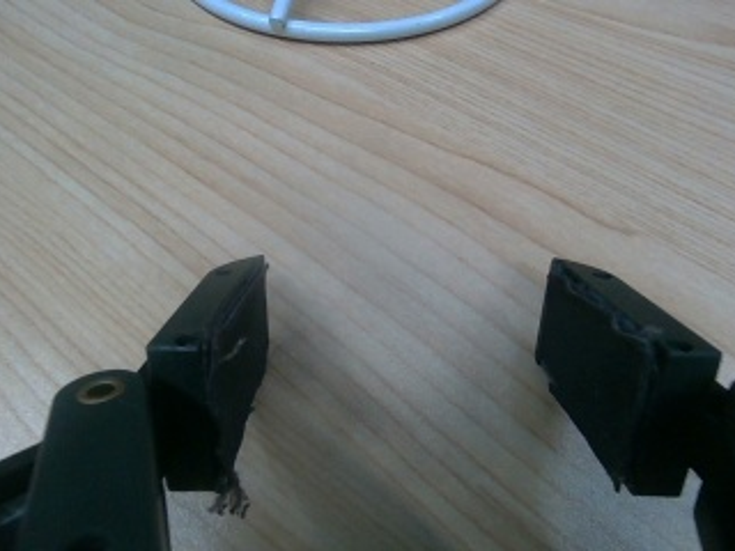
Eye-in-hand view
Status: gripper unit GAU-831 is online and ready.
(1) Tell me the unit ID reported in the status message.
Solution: The unit ID is GAU-831.
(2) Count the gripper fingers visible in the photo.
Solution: There are two gripper fingers.
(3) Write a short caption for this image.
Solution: An open robot gripper hovers above a bare stretch of light wood-grain surface.
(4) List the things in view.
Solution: Black gripper fingers, wood-grain tabletop, curved pale wire object
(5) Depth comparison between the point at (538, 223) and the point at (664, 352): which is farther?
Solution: The point at (538, 223)
